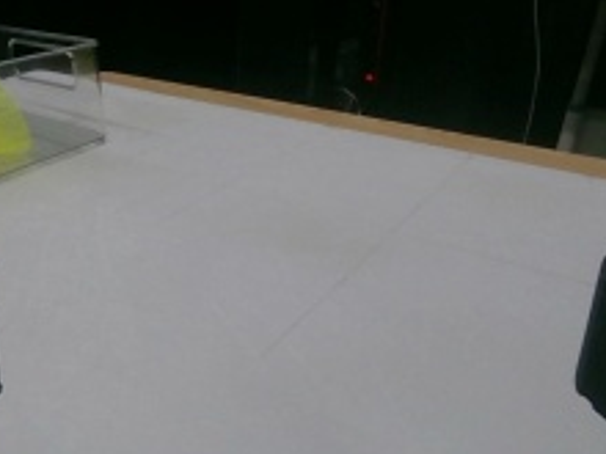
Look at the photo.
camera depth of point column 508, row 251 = 33.4 cm
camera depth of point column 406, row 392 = 23.2 cm
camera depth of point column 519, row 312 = 28.4 cm
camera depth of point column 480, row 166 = 44.4 cm
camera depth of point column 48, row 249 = 31.5 cm
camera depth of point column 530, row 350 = 25.9 cm
